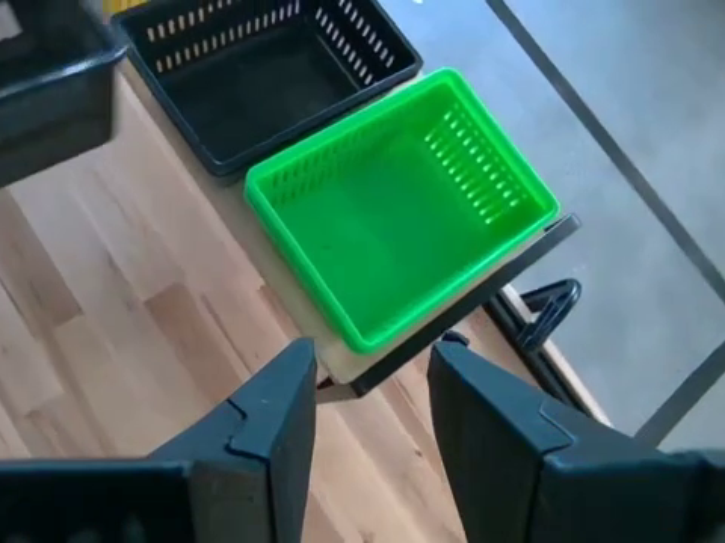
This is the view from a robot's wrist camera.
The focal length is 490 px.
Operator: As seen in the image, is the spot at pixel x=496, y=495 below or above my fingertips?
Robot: In the image, the spot at pixel x=496, y=495 is below the fingertips.
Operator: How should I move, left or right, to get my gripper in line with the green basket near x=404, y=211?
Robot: Right, that's it.
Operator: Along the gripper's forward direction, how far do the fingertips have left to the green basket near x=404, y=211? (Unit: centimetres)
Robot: 22.6cm or so.
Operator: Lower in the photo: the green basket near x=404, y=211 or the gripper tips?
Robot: The gripper tips are lower in the photo.
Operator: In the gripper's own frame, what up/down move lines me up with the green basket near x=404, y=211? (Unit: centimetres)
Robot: Move 2.2cm down.
